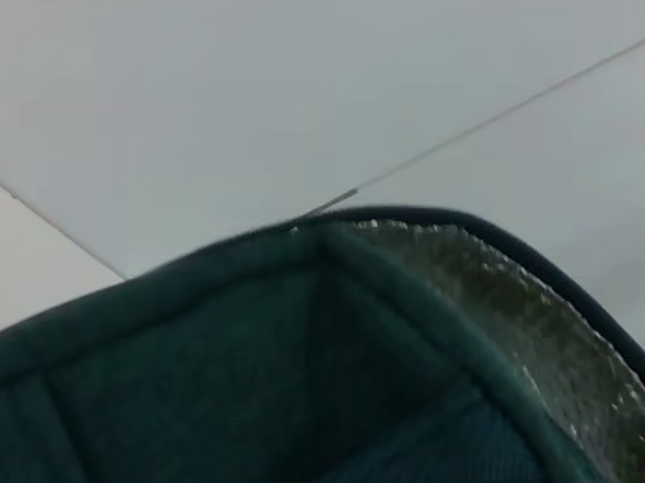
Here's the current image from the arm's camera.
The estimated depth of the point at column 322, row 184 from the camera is 66.4 centimetres.
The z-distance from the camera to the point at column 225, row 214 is 65.1 centimetres.
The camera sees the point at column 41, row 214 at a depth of 58.2 centimetres.
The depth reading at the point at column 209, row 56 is 52.3 centimetres.
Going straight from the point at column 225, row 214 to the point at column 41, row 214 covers 11.2 centimetres.
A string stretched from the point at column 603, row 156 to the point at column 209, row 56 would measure 35.4 centimetres.
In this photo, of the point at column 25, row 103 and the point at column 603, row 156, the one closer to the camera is the point at column 25, row 103.
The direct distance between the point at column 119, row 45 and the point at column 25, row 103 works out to 5.0 centimetres.
